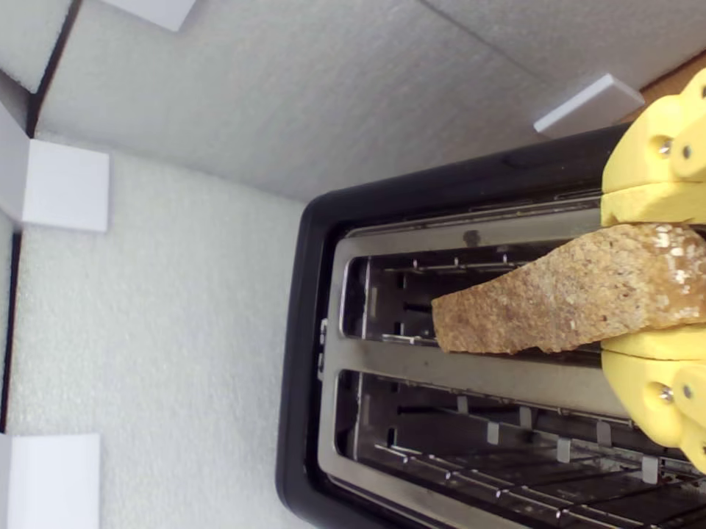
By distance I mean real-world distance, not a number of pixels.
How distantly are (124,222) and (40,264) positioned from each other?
0.079 meters

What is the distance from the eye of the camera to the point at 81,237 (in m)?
0.400

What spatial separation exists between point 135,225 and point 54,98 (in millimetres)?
108

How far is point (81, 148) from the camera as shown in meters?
0.435

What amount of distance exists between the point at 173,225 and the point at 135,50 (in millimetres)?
153

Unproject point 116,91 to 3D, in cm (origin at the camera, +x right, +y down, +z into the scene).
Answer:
(-17.0, -12.5, 39.4)

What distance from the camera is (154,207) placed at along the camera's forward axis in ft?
1.508

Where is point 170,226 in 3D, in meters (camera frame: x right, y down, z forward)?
(-0.156, -0.033, 0.466)

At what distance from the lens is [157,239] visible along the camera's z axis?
17.74 inches

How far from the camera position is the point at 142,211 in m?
0.449

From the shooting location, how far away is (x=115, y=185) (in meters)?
0.440

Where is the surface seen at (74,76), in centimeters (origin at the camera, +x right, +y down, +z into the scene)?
(-19.2, -13.0, 37.6)

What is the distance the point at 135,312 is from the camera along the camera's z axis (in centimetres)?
41.5

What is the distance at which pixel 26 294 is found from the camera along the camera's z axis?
1.171 feet

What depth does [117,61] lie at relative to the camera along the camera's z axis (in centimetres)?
36.6
